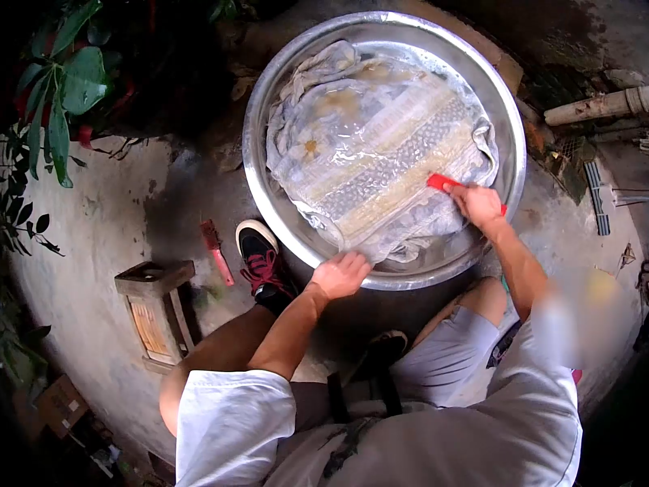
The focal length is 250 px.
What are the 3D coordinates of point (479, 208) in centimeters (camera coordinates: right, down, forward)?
(31.1, -6.9, 42.8)

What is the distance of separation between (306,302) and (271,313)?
0.490 feet

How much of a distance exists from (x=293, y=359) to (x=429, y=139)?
54.1cm

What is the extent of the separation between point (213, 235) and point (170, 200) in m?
0.21

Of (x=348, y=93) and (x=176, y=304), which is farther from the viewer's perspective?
(x=176, y=304)

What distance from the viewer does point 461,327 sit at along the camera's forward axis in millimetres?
480

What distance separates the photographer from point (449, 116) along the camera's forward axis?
19.43 inches

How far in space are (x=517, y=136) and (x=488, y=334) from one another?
49.5 cm

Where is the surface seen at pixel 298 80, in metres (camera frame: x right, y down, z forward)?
(-0.068, -0.367, 0.474)

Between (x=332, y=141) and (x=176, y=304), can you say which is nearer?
(x=332, y=141)

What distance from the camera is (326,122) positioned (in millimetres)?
522

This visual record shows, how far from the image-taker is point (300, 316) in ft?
1.27

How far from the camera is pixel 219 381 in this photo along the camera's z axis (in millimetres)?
270

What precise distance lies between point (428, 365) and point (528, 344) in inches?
10.72

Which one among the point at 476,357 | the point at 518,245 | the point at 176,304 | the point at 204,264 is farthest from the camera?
the point at 204,264

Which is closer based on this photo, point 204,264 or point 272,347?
point 272,347

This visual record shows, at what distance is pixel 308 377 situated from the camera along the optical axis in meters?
0.80

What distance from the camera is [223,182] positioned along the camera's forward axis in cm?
67.7

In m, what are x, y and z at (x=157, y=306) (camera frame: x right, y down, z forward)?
(-0.483, 0.181, 0.578)

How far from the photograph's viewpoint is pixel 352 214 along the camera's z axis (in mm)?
573

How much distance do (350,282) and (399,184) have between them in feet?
0.86

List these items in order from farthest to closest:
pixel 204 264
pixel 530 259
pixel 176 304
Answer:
pixel 204 264 → pixel 176 304 → pixel 530 259

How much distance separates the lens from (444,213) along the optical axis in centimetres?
55.4
